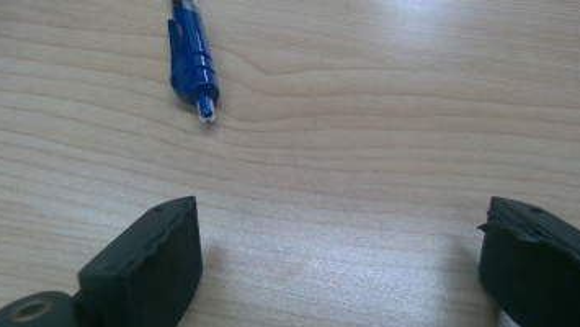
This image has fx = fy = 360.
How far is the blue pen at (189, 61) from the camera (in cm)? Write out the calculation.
Physical size ≈ 1.5 cm
Endpoints: (171, 66), (210, 57)
Size in the image = √((210 − 171)² + (66 − 57)²) = 40 px
Distance from the camera = focal length × physical size ÷ size in the image = 360 × 1.5 ÷ 40 = 13.5 cm
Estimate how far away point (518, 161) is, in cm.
12.1
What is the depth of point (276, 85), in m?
0.137
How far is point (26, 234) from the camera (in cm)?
10.8
